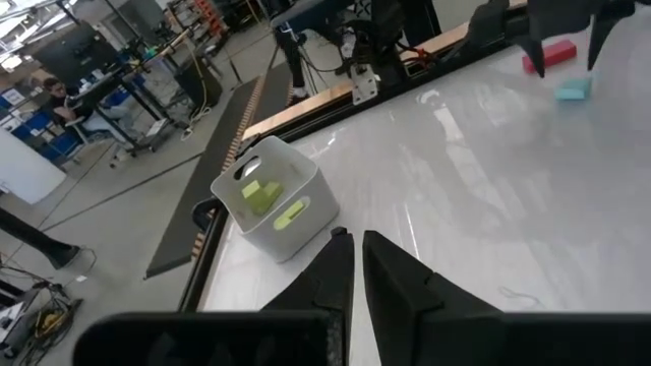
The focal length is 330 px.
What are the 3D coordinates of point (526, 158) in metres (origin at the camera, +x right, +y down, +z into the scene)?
(0.229, -0.033, 0.378)

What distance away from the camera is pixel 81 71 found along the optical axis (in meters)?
3.78

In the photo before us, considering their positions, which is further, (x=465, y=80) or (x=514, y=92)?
(x=465, y=80)

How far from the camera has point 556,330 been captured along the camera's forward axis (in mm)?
35

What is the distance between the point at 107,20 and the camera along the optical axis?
4.12 metres

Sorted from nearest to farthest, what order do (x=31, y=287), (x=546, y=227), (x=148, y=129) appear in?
(x=546, y=227) → (x=31, y=287) → (x=148, y=129)

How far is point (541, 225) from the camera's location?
1.034 ft

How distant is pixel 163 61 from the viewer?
4.38 meters

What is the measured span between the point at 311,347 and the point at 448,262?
1.089 feet

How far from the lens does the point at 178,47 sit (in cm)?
466.2

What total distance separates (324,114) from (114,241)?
3.30 meters

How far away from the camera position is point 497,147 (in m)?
0.41

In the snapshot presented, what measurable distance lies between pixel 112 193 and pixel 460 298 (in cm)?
491.1

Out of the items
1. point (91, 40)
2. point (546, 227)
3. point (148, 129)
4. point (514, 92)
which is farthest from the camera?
point (148, 129)

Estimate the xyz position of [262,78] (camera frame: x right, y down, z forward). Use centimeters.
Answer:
(-81.4, -133.9, 408.8)

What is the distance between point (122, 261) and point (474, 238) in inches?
124.59

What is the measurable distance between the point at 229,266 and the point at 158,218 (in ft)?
9.42

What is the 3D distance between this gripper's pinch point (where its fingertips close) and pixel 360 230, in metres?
0.32

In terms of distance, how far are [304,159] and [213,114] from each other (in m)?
4.17

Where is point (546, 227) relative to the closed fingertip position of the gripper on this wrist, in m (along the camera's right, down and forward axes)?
(0.198, 0.020, 0.202)

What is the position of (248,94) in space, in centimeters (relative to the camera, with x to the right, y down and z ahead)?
(-98.7, -114.5, 407.2)

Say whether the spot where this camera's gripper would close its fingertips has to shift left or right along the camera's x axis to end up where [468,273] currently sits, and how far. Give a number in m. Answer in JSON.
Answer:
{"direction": "right", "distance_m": 0.126}

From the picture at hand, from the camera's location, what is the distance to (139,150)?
15.228ft

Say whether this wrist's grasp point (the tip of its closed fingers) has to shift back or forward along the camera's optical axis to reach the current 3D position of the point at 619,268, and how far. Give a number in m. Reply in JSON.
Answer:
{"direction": "forward", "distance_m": 0.150}

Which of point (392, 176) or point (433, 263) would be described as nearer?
point (433, 263)

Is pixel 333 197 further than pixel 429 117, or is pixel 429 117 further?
pixel 429 117

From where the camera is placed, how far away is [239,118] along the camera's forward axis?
369.9 cm
